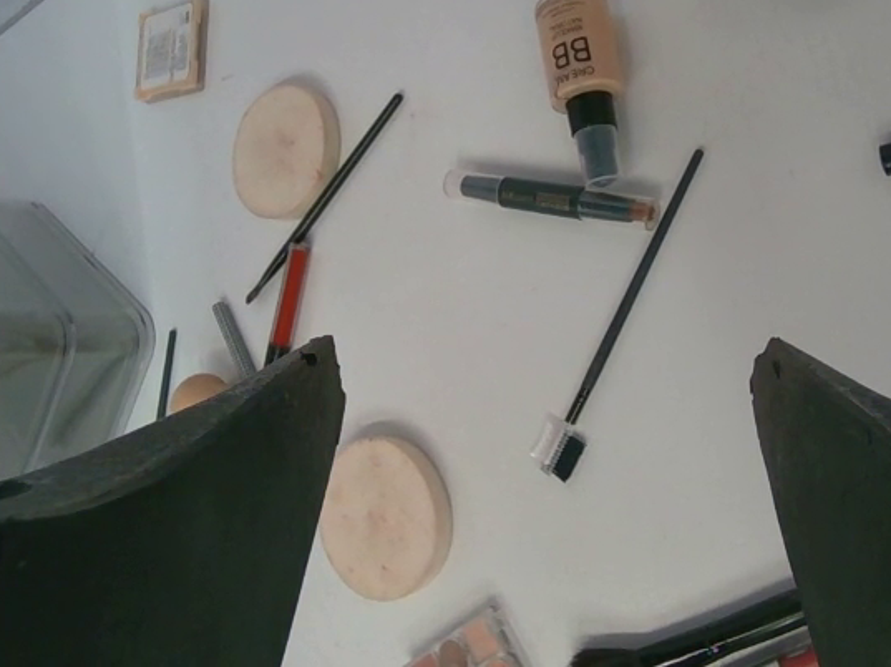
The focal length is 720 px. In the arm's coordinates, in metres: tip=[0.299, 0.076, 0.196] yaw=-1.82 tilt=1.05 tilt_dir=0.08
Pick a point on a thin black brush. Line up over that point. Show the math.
Thin black brush: at (561, 443)
Where the gripper would land: (762, 335)
Offset right in the picture: about -0.098 m
Offset up in the picture: about -0.055 m
Picture right, in the arm's axes = (cos(yaw), sin(yaw)) = (cos(-1.82), sin(-1.82)) = (-0.247, -0.969)
Picture up, in the arm's axes = (-sin(yaw), cos(yaw)) = (0.969, -0.247)
Move = offset right * picture right + offset up * picture up = -0.098 * (-0.247, -0.969) + (-0.055) * (0.969, -0.247) = (-0.029, 0.109) m
Target = tip + move = (0.299, 0.076) + (-0.029, 0.109) = (0.270, 0.185) m
Distance to move = sqrt((-0.029)^2 + 0.109^2) = 0.113 m
Lined up before the move (within 0.02 m)? 0.113 >= 0.02, so no
